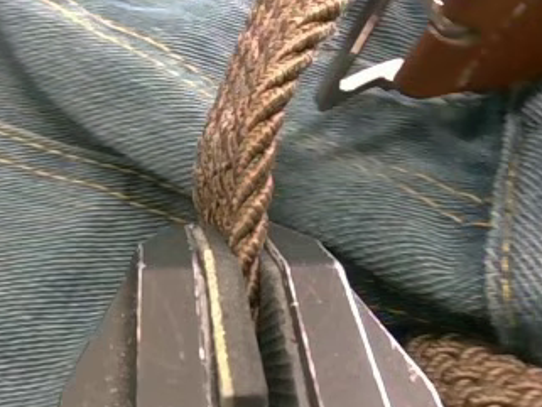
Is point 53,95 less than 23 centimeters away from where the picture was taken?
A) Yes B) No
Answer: A
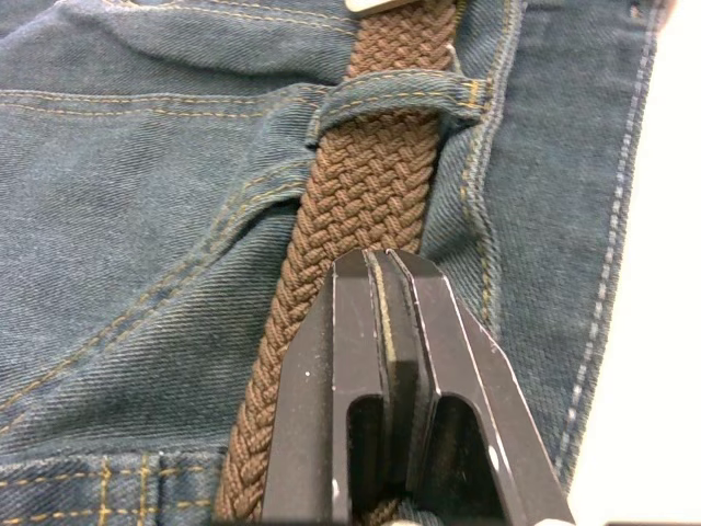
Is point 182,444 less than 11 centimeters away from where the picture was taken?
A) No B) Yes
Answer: B
